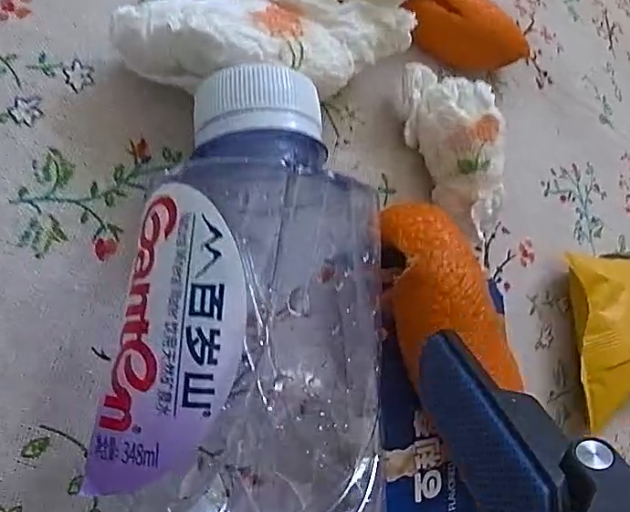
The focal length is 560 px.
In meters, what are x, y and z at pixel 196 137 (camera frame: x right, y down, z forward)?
(-0.027, -0.027, 0.126)

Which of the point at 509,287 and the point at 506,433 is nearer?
the point at 506,433

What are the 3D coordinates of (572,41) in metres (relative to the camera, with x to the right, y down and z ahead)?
(0.146, -0.109, 0.270)

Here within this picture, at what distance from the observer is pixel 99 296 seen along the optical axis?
0.13m

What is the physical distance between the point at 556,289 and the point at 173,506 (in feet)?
0.59

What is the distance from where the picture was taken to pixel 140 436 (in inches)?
3.77

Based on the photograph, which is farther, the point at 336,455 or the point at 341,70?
the point at 341,70

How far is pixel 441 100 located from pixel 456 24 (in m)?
0.04

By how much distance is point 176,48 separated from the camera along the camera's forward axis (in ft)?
0.42

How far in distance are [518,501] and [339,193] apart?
0.232 feet

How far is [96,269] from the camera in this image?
0.433 ft

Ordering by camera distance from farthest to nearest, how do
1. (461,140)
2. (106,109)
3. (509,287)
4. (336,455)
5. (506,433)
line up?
(509,287), (461,140), (106,109), (336,455), (506,433)

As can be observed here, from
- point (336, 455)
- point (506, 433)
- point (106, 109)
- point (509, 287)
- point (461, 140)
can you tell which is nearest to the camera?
point (506, 433)

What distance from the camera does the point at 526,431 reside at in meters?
0.09

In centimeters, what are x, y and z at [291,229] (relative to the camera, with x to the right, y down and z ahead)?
(-0.5, -0.5, 11.1)

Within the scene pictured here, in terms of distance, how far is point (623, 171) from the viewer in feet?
0.90

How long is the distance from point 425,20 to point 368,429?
0.15m

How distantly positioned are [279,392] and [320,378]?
0.037 ft

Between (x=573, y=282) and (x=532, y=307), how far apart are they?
21mm

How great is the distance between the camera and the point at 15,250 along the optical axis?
0.401 ft

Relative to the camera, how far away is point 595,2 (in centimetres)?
30.3

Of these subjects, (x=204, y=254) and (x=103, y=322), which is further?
(x=103, y=322)

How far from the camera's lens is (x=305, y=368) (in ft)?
0.37
